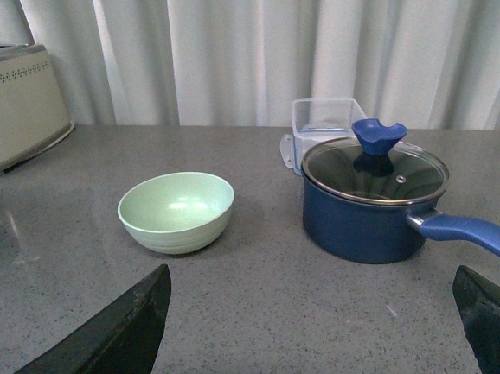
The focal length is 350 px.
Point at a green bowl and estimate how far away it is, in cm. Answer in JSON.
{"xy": [176, 213], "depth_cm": 46.1}
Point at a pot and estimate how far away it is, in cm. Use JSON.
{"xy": [349, 218], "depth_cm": 36.4}
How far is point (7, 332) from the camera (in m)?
0.316
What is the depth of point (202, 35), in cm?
69.2
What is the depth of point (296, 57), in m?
0.707
